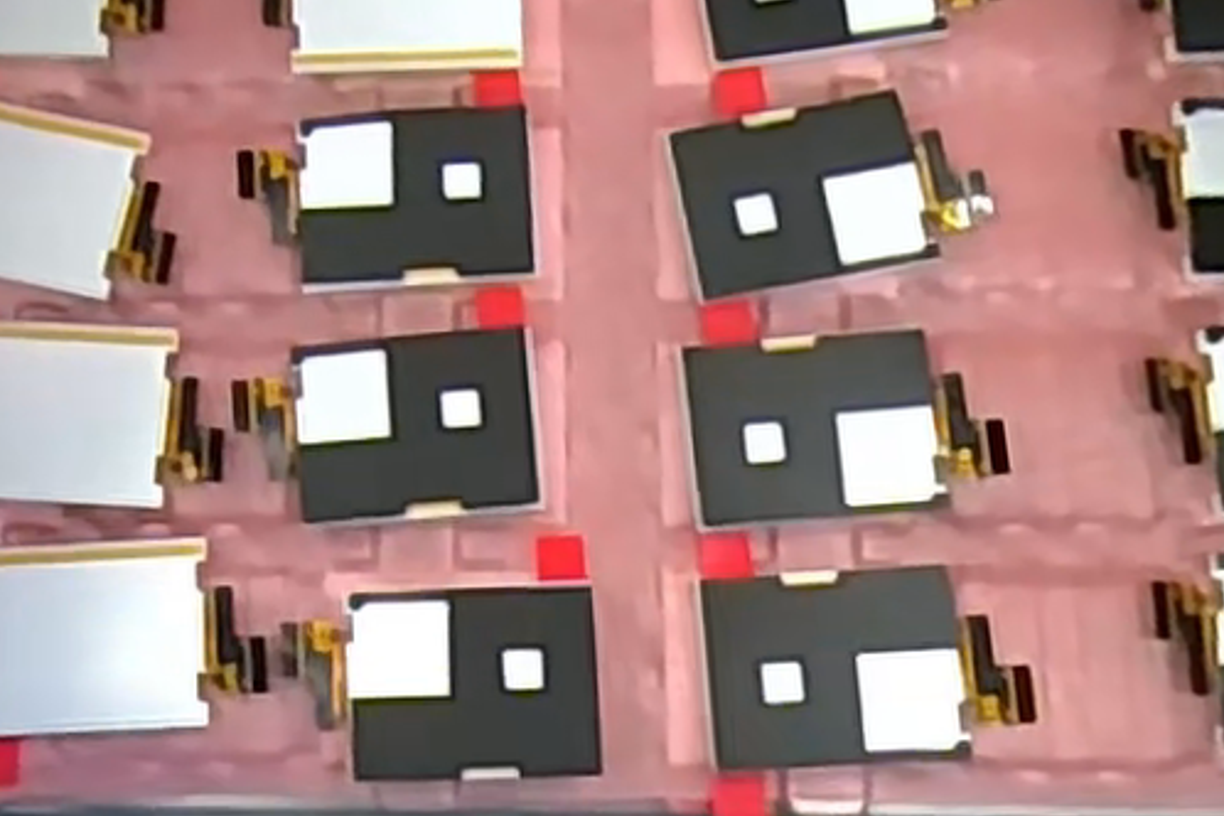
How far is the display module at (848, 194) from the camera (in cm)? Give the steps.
Endpoints: (684, 233), (982, 176)
True size: about 5.9 cm
Size in the image = sqrt((982 - 684)^2 + (233 - 176)^2) = 303 px
Focal length: about 1630 px
Distance from the camera = focal length * true size / size in the image = 1630 * 5.9 / 303 = 31.7 cm
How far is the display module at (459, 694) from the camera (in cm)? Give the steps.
Endpoints: (347, 682), (597, 682)
True size: about 4.7 cm
Size in the image = 597 - 347 = 250 px
Distance from the camera = focal length * true size / size in the image = 1630 * 4.7 / 250 = 30.6 cm
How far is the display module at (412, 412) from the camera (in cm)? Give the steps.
Endpoints: (286, 424), (535, 424)
True size: about 4.8 cm
Size in the image = 535 - 286 = 249 px
Distance from the camera = focal length * true size / size in the image = 1630 * 4.8 / 249 = 31.4 cm
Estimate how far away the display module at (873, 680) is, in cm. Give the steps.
Endpoints: (708, 690), (1008, 669)
True size: about 5.5 cm
Size in the image = sqrt((1008 - 708)^2 + (690 - 669)^2) = 301 px
Distance from the camera = focal length * true size / size in the image = 1630 * 5.5 / 301 = 29.8 cm
